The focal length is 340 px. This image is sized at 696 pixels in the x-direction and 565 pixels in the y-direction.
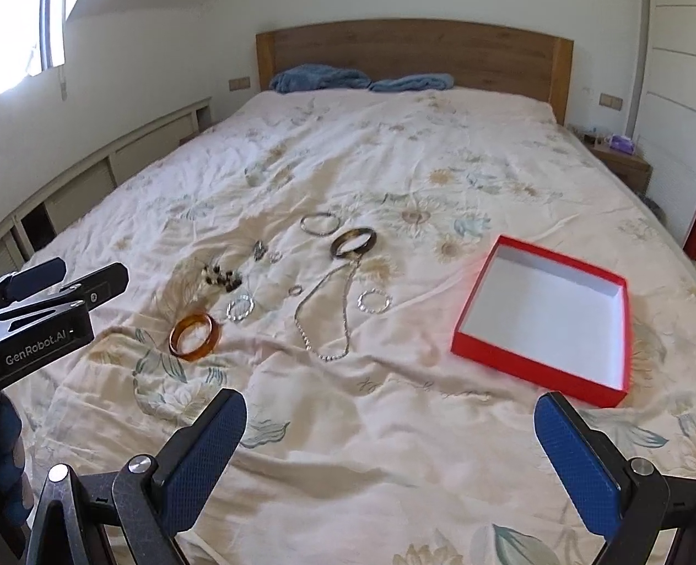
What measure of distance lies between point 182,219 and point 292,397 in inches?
18.77

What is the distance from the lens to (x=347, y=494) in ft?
0.771

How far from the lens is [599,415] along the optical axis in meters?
0.257

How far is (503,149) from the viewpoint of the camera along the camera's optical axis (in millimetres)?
908

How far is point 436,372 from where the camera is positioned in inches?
12.90

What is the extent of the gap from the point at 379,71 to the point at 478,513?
79.64 inches

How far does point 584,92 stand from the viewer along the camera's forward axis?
4.684 ft

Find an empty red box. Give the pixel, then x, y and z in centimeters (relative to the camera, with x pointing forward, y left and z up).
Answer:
[549, 319], at (37.4, -25.3, -4.6)

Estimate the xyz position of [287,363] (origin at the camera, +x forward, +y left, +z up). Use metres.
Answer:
(0.362, 0.068, -0.088)

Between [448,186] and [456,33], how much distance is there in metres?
1.443

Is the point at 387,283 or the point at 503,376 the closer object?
the point at 503,376

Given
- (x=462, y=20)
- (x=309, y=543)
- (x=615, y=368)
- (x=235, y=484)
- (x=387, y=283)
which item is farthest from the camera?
(x=462, y=20)

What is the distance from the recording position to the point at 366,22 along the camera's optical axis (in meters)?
1.517

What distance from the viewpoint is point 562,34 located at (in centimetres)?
124.3

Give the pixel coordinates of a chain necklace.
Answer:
[327,314]

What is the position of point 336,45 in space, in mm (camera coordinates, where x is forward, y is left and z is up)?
(1635, 112, 1381)

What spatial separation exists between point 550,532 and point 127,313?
553mm

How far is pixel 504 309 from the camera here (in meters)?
0.395

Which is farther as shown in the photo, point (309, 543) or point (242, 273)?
point (242, 273)
